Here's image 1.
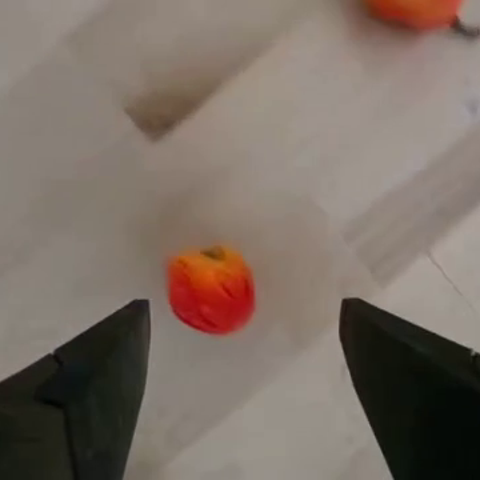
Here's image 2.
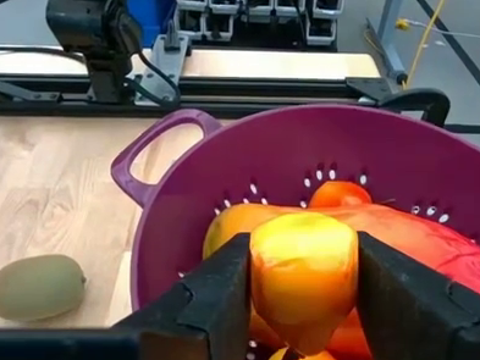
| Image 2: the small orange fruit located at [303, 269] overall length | 36 millimeters |
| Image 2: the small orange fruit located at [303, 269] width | 24 millimeters |
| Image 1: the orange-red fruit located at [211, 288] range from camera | 133 millimeters |
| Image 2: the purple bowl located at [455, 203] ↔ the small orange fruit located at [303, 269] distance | 117 millimeters |
